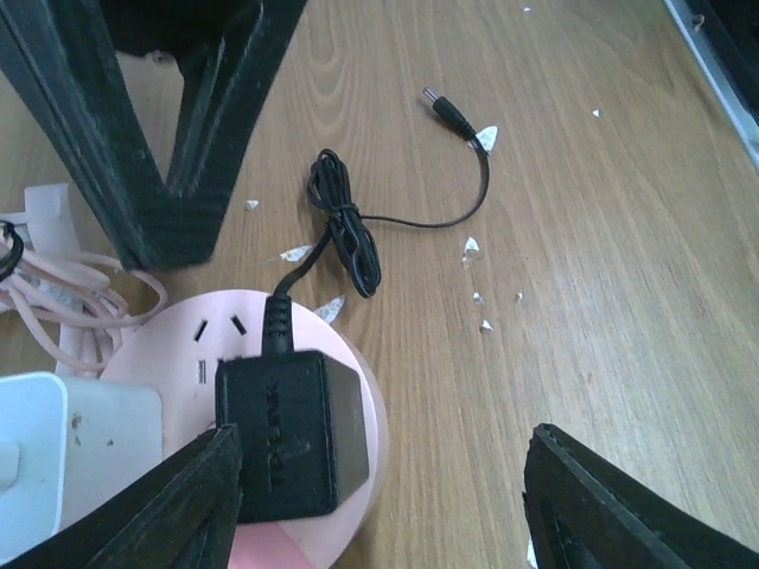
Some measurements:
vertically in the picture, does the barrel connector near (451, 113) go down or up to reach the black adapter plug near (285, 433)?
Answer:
down
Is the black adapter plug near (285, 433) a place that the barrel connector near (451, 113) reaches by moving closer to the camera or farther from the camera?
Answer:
closer
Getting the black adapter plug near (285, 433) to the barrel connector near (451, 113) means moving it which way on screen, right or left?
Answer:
right
